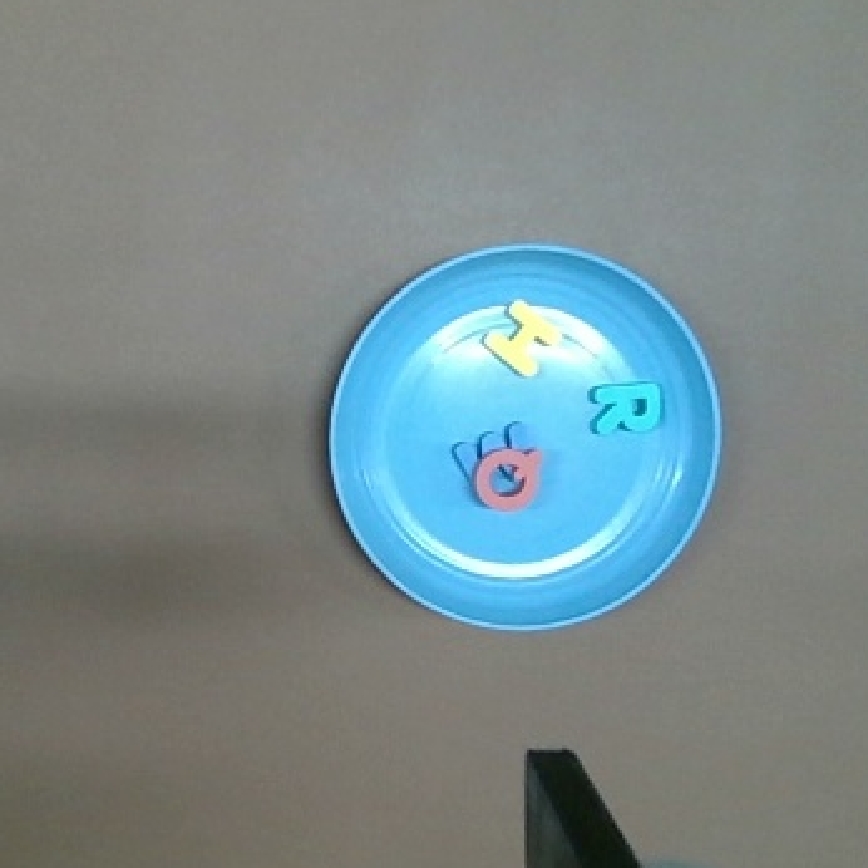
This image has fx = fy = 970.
In the pointing direction, the distance still to close between the jaws and the blue plate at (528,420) is 35.0 centimetres.
The in-plane displacement between the gripper axis and the blue plate amounts to 13.1 centimetres right and 1.5 centimetres up.
